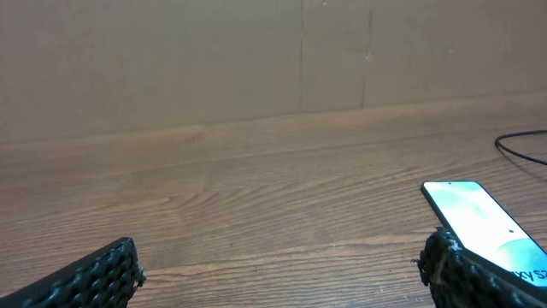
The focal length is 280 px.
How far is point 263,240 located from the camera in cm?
31.3

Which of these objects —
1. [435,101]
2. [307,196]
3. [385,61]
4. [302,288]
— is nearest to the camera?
[302,288]

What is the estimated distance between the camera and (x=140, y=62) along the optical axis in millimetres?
536

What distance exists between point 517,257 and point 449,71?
0.502m

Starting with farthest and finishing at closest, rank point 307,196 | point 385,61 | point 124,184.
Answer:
point 385,61 → point 124,184 → point 307,196

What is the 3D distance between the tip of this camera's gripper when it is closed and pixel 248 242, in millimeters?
227

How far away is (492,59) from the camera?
64.0 centimetres

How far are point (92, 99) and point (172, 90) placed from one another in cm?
15.8

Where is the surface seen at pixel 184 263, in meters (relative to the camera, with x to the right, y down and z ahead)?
(-0.094, 0.114, 0.290)

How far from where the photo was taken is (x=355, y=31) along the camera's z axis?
0.568 m

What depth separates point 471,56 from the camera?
629 millimetres

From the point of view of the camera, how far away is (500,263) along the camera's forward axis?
0.869 ft

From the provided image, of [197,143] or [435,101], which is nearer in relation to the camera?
[197,143]

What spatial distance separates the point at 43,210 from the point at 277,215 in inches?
12.67

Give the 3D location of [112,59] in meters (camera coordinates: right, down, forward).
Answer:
(-0.310, -0.182, 0.527)

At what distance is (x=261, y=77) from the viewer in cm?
58.4

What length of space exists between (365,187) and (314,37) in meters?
0.337

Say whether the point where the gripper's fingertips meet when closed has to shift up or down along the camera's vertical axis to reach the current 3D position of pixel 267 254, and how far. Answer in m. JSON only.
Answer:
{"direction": "down", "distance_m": 0.073}

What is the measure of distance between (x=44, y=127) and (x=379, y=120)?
2.275ft

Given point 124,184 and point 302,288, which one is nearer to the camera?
point 302,288

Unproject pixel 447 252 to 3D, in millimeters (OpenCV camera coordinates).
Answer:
(52, 29, 82)

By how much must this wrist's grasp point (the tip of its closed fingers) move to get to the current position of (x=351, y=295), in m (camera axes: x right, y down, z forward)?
(0.072, 0.095, 0.156)

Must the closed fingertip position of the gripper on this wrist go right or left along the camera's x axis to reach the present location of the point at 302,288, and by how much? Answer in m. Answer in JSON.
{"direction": "right", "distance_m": 0.027}

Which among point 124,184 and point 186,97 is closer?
point 124,184

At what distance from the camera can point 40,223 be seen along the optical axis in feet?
1.158

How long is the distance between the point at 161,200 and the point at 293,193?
7.16 inches

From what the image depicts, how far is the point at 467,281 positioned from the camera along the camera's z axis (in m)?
0.074
